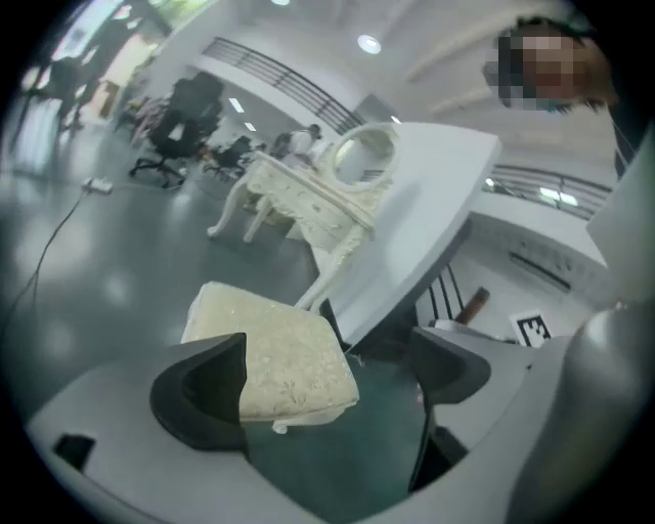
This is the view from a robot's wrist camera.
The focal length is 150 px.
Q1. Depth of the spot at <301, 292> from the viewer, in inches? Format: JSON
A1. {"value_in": 53.1}

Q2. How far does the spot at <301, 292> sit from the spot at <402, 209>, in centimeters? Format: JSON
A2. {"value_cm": 112.4}

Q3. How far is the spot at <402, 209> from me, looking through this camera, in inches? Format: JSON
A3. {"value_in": 46.1}

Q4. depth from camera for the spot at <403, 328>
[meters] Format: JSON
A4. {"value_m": 1.681}

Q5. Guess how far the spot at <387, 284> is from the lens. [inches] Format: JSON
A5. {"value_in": 37.6}

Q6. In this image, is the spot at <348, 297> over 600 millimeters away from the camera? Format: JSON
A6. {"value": true}

